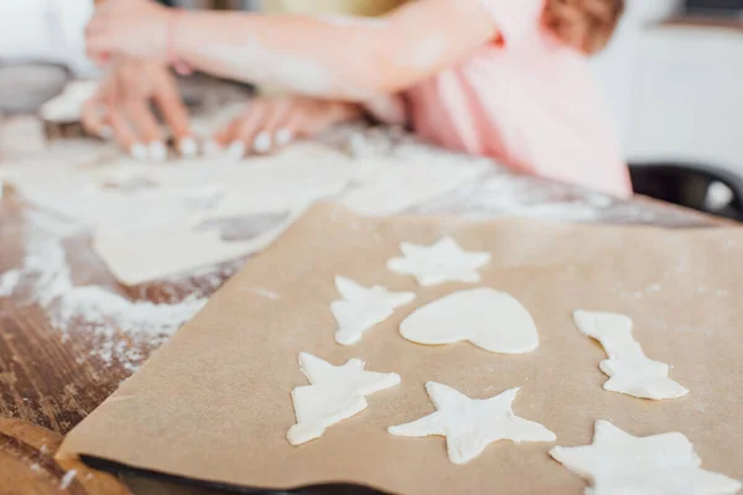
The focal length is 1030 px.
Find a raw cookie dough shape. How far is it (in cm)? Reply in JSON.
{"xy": [472, 422], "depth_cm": 49.7}
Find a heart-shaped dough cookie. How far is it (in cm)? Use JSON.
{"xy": [474, 322], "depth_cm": 57.7}
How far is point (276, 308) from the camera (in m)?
0.59
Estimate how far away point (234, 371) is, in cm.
53.6
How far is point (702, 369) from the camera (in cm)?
53.3
